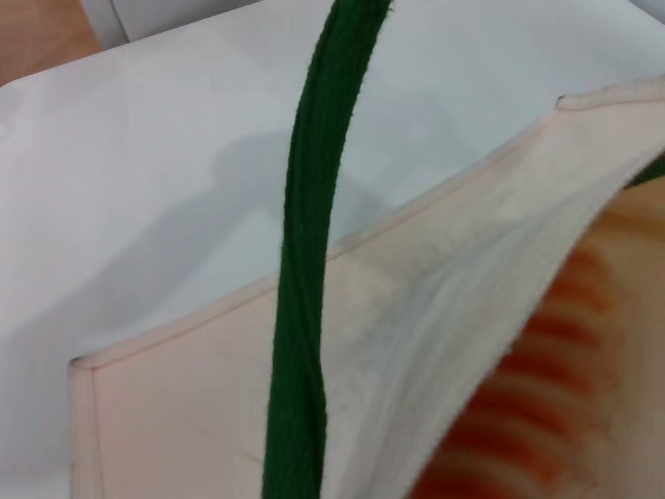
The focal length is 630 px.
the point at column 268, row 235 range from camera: 13.9 in
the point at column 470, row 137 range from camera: 15.0 in
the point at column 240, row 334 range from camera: 12.3 in
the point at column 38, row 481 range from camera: 10.8 in
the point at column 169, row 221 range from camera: 14.9 in
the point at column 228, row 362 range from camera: 11.9 in
